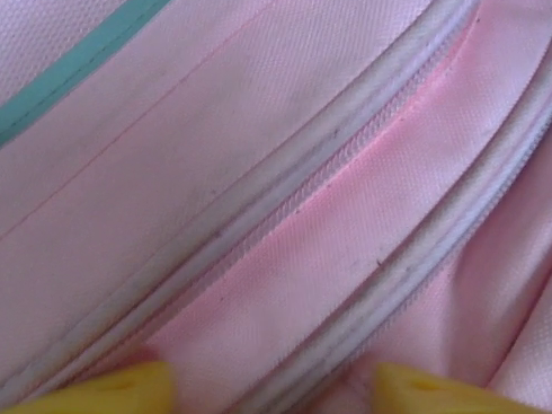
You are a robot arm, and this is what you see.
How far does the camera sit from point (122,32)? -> approx. 104 mm
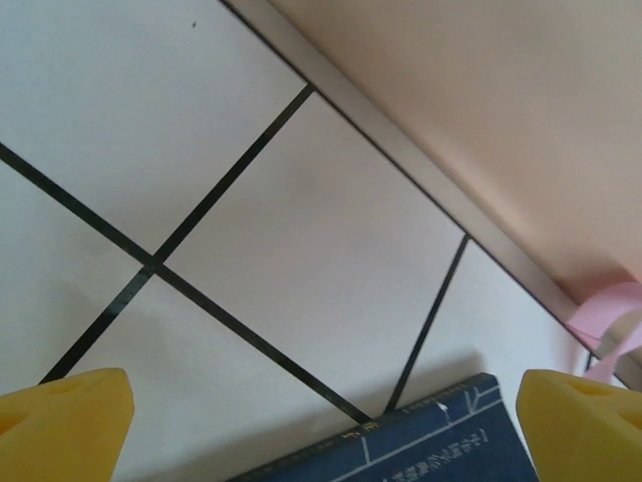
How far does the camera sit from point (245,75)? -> approx. 156 mm
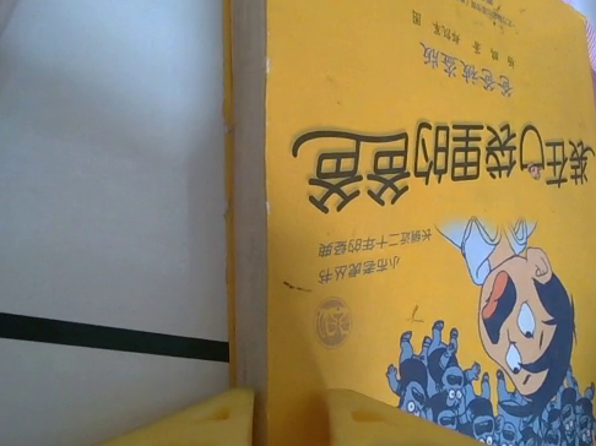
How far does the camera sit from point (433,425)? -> approx. 75 mm
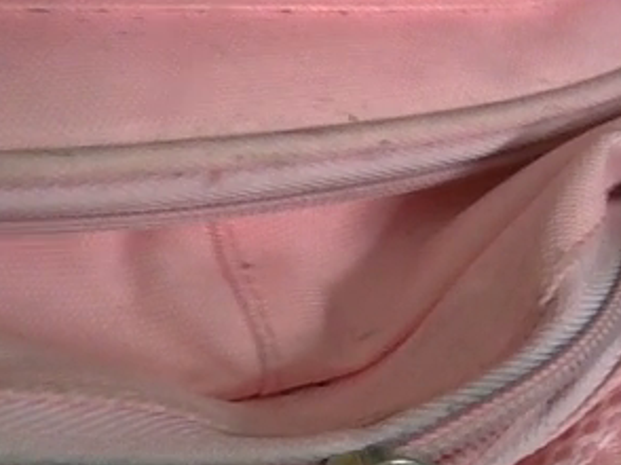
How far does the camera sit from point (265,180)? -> approx. 112 mm
